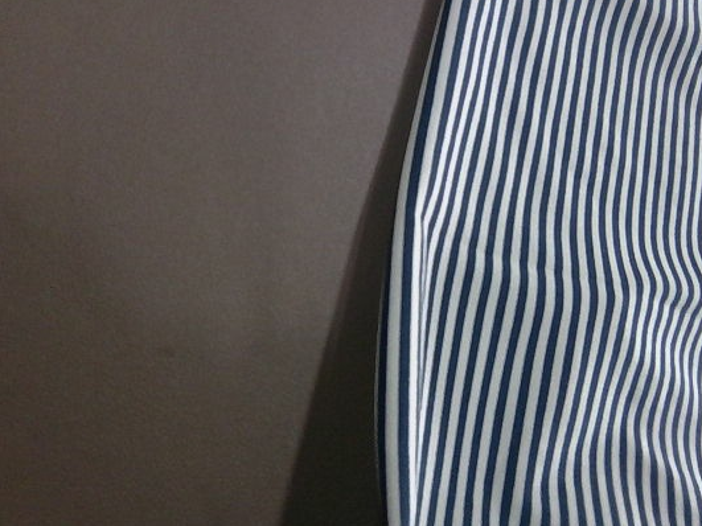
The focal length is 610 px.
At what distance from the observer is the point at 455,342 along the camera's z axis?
194 mm

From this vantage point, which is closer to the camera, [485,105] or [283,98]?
[283,98]

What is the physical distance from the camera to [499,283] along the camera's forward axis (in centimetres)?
20.0

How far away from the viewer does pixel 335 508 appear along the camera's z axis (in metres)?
0.173

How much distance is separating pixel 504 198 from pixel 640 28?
0.326 feet

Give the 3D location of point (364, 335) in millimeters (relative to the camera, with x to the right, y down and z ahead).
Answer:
(4, 21, 182)

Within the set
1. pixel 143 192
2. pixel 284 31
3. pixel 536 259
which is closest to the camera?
pixel 143 192

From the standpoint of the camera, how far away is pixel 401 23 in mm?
199

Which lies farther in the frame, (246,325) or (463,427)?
(463,427)

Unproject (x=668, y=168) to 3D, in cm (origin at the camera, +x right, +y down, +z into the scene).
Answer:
(12.4, -3.7, 23.9)

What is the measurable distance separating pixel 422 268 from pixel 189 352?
71 millimetres

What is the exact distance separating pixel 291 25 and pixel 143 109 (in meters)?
0.052

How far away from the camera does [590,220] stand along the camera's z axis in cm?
22.0

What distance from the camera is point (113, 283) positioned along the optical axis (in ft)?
0.510

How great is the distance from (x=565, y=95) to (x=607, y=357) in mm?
95

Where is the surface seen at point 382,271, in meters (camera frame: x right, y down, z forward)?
(0.010, 0.003, 0.187)

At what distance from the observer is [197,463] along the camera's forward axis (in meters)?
0.159

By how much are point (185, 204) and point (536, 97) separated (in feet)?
0.425

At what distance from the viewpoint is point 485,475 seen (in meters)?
0.192

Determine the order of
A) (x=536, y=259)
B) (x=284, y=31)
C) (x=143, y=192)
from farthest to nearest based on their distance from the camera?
1. (x=536, y=259)
2. (x=284, y=31)
3. (x=143, y=192)

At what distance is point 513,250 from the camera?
0.204 meters

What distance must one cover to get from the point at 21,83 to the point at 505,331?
15.5 centimetres
